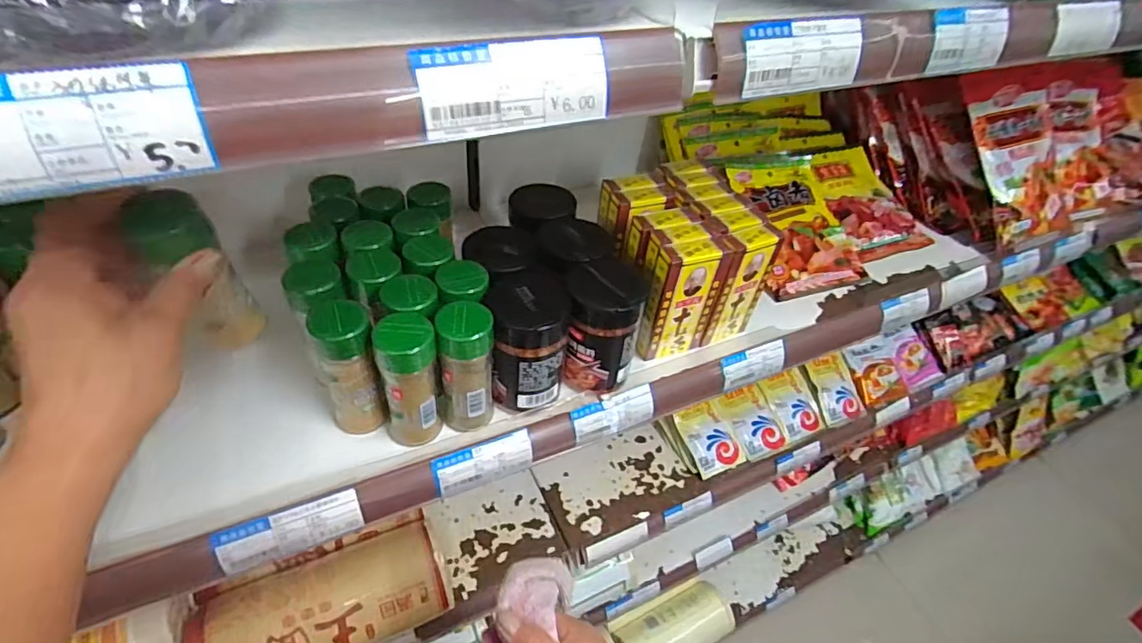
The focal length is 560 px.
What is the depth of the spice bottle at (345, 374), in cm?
41.2
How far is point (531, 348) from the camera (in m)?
0.423
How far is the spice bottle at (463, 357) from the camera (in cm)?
42.8
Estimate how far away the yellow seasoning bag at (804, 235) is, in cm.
66.2
